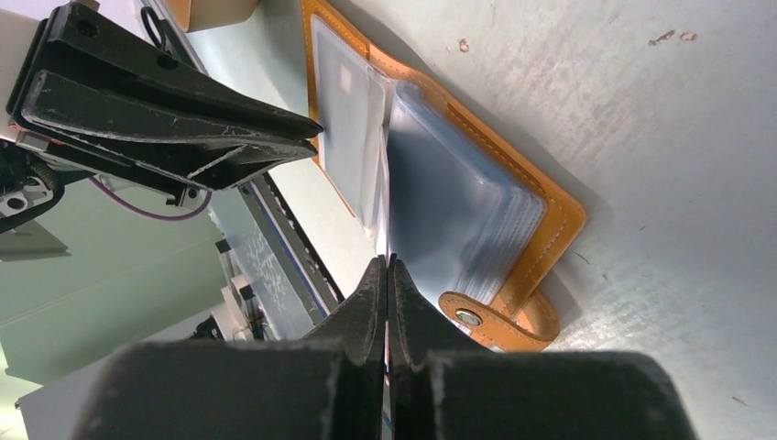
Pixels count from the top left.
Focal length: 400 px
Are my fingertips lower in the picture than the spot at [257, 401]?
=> No.
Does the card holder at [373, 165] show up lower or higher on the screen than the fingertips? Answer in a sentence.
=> The card holder at [373, 165] is higher in the picture.
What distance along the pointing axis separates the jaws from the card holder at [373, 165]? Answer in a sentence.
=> Ignoring sideways offset, the card holder at [373, 165] is ahead of the fingertips along the gripper's pointing direction by 1.8 in.
